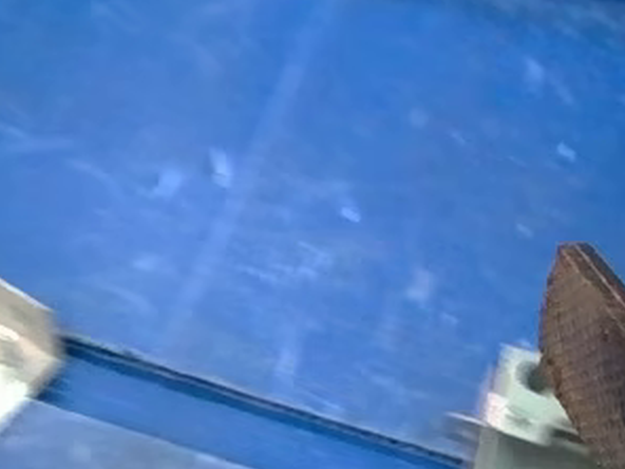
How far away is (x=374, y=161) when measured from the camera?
34.8cm

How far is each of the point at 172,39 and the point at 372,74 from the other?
0.283 feet

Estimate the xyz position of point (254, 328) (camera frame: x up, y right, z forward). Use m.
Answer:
(-0.029, -0.019, 0.285)

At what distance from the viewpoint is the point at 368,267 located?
1.015 feet

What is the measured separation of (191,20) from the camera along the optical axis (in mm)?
400

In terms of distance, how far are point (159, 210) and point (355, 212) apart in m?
0.07

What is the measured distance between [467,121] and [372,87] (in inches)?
1.57

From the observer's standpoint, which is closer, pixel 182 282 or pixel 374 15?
pixel 182 282

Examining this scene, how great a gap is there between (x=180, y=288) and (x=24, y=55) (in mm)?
144

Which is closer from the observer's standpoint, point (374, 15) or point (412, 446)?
point (412, 446)

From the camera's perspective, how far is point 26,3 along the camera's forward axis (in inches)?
15.57

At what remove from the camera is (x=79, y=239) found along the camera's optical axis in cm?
30.3

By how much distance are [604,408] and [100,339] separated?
0.17 metres

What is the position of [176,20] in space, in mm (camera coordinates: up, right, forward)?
(94, -60, 399)

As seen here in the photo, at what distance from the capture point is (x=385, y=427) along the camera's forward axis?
0.870ft

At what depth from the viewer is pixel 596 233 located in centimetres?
33.4

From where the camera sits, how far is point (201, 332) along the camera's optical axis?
28.1 cm

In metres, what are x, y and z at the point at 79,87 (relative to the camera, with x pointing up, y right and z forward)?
(0.059, -0.094, 0.361)

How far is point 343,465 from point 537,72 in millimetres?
208

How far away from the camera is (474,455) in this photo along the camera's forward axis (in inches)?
10.03

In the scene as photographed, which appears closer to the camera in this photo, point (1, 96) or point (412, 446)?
point (412, 446)
